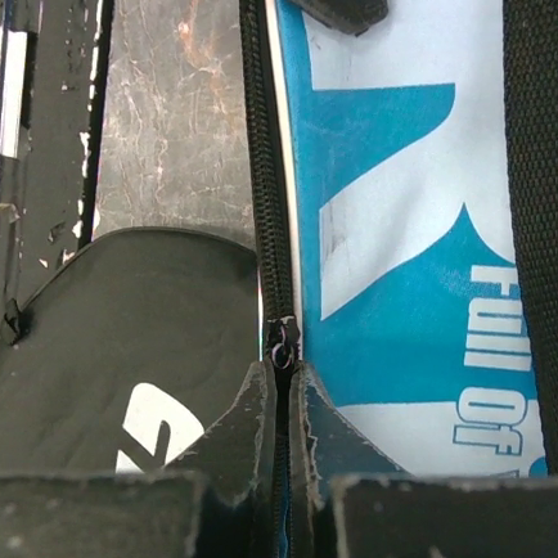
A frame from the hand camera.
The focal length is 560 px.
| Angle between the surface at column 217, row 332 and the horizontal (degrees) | 6 deg |
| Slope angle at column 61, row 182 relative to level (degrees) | 0 deg |
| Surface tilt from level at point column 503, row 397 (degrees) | 11 deg |
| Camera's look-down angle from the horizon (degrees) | 73 deg |
